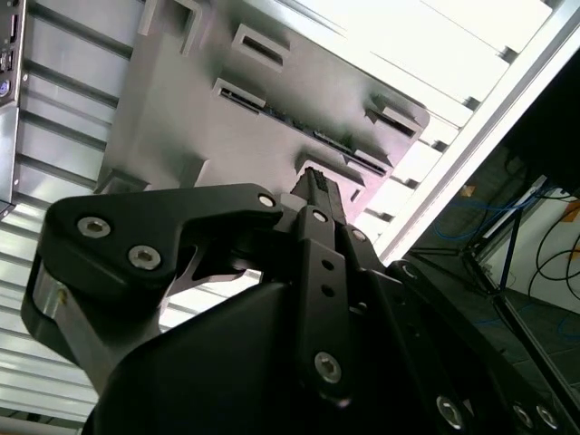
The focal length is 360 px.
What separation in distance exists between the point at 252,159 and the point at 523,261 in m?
1.353

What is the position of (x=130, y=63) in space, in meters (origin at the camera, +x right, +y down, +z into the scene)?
(-0.111, -0.105, 0.249)

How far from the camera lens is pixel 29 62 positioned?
253mm

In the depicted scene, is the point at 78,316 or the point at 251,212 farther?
the point at 251,212

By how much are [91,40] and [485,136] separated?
30.8 centimetres

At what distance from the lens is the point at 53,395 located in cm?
47.7

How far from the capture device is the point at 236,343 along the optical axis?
7.0 centimetres

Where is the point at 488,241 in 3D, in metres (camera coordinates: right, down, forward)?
(0.688, 0.093, 1.226)

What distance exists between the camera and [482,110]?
0.922ft

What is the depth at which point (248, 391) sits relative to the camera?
0.063m

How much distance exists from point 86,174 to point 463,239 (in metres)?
1.390

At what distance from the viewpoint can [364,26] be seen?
0.803 ft

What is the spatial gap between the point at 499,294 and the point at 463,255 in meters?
0.205

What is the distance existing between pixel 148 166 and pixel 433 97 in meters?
0.232

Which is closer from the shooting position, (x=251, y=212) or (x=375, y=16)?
(x=251, y=212)

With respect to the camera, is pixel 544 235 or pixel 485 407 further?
pixel 544 235

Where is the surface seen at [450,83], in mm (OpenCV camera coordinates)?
(122, -99, 269)

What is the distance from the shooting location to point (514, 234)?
1.167 meters

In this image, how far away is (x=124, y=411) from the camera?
5.2 cm

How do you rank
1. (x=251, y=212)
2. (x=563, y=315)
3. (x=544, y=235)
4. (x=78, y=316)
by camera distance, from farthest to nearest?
(x=563, y=315), (x=544, y=235), (x=251, y=212), (x=78, y=316)

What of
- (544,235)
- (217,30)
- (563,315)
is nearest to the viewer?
(217,30)

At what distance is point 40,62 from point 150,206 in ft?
0.784

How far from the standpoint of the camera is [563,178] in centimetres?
92.1
